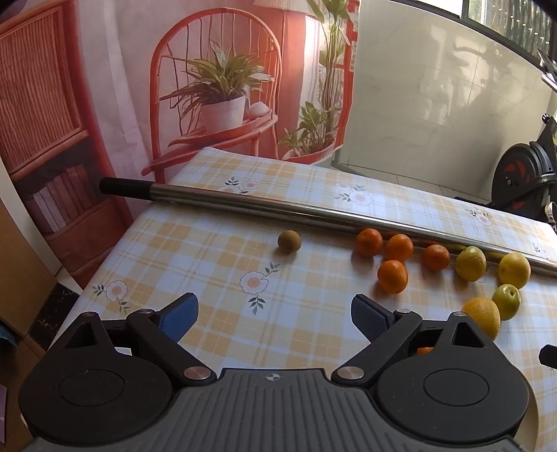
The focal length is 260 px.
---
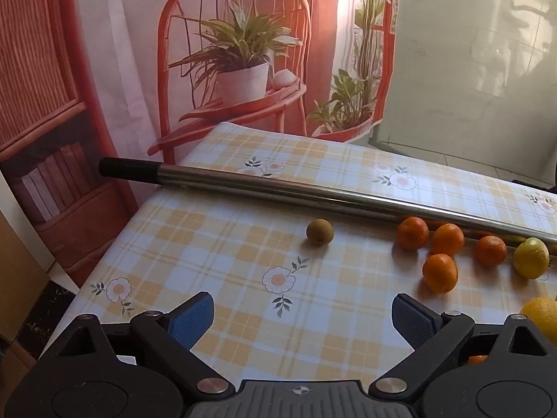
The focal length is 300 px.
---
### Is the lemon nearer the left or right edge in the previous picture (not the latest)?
right

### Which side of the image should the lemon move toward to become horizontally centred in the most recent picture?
left

